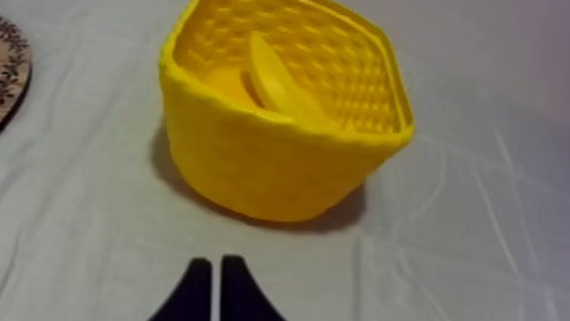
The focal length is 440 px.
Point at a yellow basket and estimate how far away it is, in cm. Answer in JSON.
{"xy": [274, 169], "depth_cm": 27.8}
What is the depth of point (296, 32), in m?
0.42
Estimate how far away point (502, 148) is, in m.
0.51
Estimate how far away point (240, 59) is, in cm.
43.9
